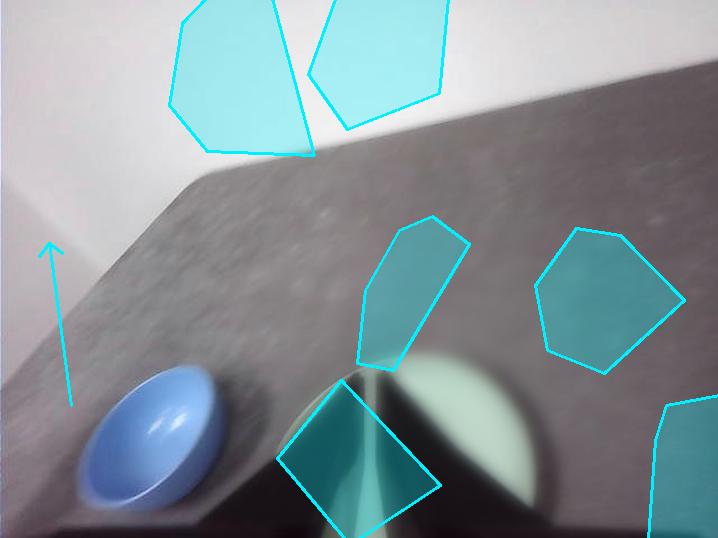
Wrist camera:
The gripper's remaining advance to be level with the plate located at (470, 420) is 20.4 cm.
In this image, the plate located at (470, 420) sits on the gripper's right.
